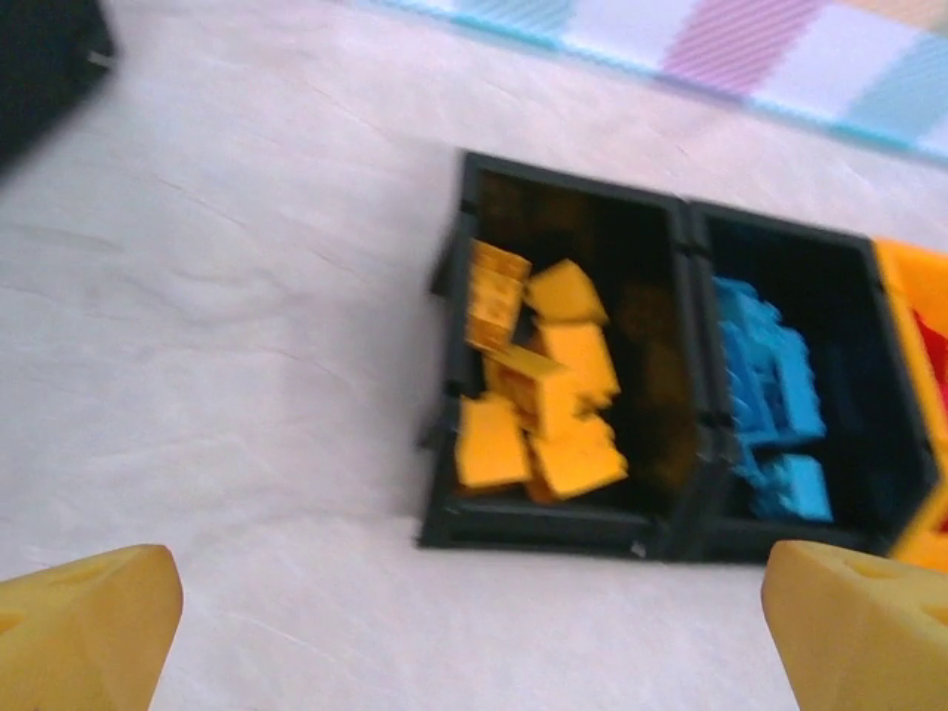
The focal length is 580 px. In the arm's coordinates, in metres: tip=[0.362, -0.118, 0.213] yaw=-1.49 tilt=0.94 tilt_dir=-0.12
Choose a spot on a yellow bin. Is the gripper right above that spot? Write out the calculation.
Yellow bin: pixel (913, 270)
Spot straight below the gripper: (352, 620)
Gap right in the picture ≈ 0.301 m
Gap up in the picture ≈ 0.184 m
Picture right, in the arm's axes = (cos(yaw), sin(yaw)) = (cos(-1.49), sin(-1.49)) = (0.081, -0.997)
Picture up, in the arm's axes = (-sin(yaw), cos(yaw)) = (0.997, 0.081)
Move = gap right * picture right + gap up * picture up = 0.301 * (0.081, -0.997) + 0.184 * (0.997, 0.081) = (0.208, -0.285) m
Goal = tip + move = (0.362, -0.118) + (0.208, -0.285) = (0.570, -0.403) m
Length of the move = sqrt(0.208^2 + (-0.285)^2) = 0.353 m
Lined up (within 0.02 m)? 0.353 >= 0.02, so no
